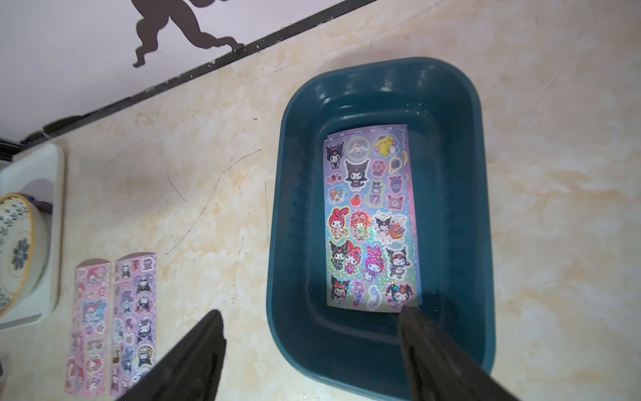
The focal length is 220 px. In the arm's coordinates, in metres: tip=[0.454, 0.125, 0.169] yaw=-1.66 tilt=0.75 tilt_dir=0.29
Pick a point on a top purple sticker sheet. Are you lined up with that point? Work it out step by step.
Top purple sticker sheet: at (370, 216)
Where the gripper would land if it went straight down: (359, 279)
Gap right in the picture ≈ 0.014 m
Gap up in the picture ≈ 0.058 m
Picture right, in the arm's axes = (cos(yaw), sin(yaw)) = (cos(-1.66), sin(-1.66)) = (-0.089, -0.996)
Picture up, in the arm's axes = (-sin(yaw), cos(yaw)) = (0.996, -0.089)
Move = gap right · picture right + gap up · picture up = 0.014 · (-0.089, -0.996) + 0.058 · (0.996, -0.089) = (0.057, -0.019) m
Goal = tip + move = (0.454, 0.125) + (0.057, -0.019) = (0.511, 0.106) m
Length of the move = √(0.057² + (-0.019)²) = 0.060 m
Lined up (within 0.02 m)? 0.060 ≥ 0.02, so no
